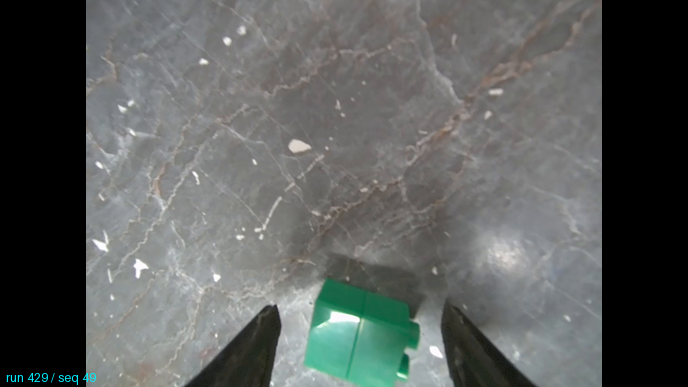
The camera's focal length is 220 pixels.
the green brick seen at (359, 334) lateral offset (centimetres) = left by 0.2
